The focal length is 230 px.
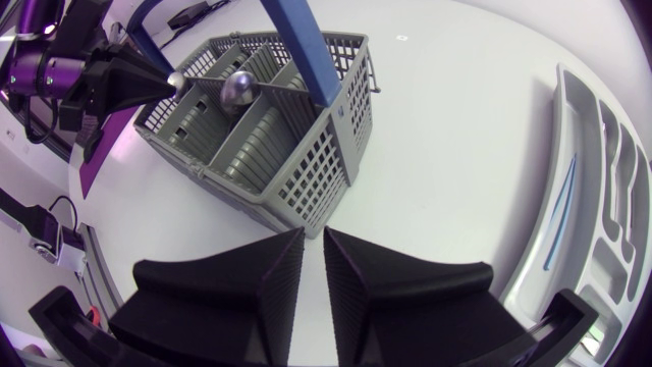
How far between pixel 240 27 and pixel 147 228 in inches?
21.27

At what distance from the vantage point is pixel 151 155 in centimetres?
35.5

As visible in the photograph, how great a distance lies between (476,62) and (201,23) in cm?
90.6

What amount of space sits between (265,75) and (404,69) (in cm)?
19.6

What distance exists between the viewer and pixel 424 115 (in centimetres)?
24.8

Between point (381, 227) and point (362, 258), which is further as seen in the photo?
point (381, 227)

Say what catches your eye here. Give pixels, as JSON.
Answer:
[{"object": "drawer organizer", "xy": [603, 194]}]

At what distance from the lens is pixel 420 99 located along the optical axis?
0.260 metres

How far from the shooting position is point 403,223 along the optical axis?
0.200 m

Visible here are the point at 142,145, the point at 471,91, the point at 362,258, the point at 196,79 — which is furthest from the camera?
the point at 142,145

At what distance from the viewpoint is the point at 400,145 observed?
23.8 centimetres

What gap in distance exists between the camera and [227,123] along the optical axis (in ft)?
0.899

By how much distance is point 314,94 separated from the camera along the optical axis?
0.437 feet

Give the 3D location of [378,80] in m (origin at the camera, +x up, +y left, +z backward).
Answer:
(0.125, -0.084, -0.291)

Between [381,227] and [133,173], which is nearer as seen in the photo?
[381,227]

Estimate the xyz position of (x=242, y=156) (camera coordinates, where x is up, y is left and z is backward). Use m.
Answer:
(0.011, 0.055, -0.166)

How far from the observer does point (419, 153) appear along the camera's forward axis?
22.8 centimetres

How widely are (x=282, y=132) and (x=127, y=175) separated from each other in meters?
0.393
